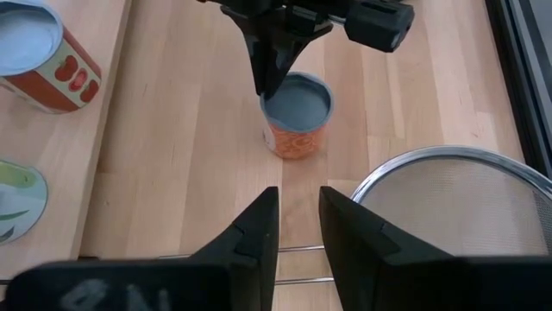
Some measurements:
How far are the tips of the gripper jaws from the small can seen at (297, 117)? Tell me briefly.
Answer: I estimate 6.0 inches.
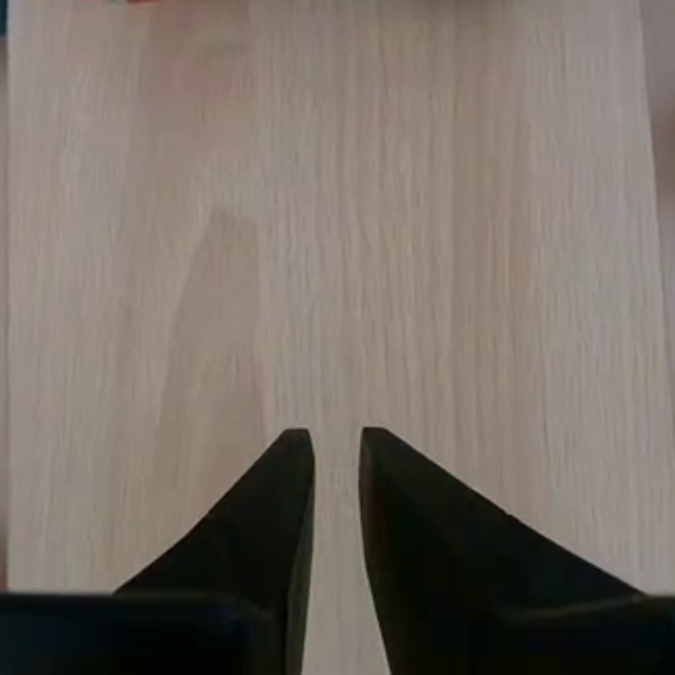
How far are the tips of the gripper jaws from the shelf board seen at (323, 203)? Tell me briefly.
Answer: I estimate 4.2 inches.
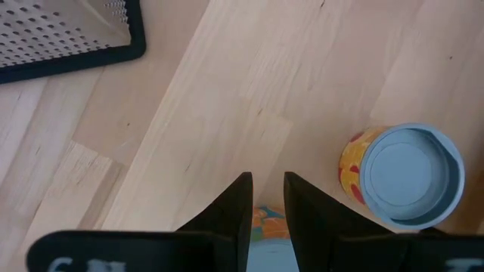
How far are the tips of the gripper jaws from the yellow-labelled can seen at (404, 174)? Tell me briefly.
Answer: I estimate 4.1 inches.
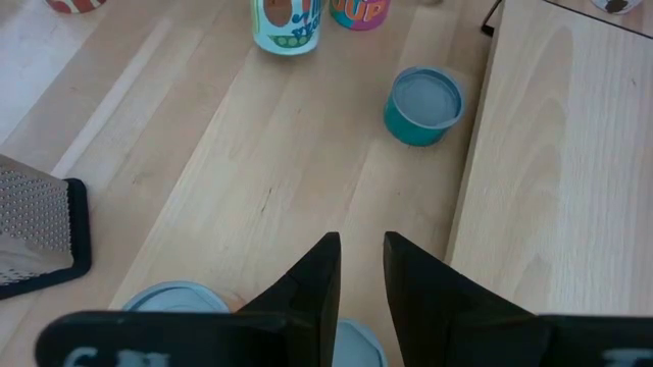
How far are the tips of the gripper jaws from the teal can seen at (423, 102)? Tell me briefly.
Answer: I estimate 8.4 inches.
